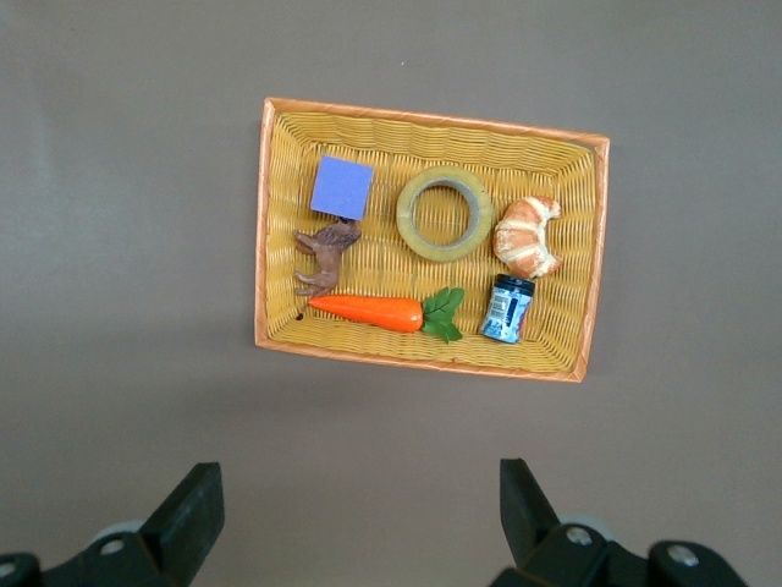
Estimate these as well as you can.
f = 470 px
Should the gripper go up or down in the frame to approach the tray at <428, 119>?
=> Up
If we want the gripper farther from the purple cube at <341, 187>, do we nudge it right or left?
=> Right
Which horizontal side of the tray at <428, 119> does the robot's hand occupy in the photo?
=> Left
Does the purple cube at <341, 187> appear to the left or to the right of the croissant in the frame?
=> Left
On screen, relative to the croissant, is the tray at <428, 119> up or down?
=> Up
